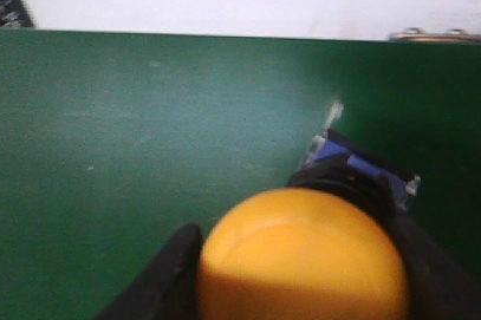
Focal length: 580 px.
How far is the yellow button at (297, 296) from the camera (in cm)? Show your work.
True size ≈ 3.4 cm
Edge pixels: (199, 296), (407, 296)
Size in pixels = 407 - 199 = 208 px
Depth = focal length × true size / size in pixels = 580 × 3.4 / 208 = 9.5 cm
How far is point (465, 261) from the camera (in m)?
0.213
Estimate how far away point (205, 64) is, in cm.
22.0
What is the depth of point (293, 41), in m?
0.216
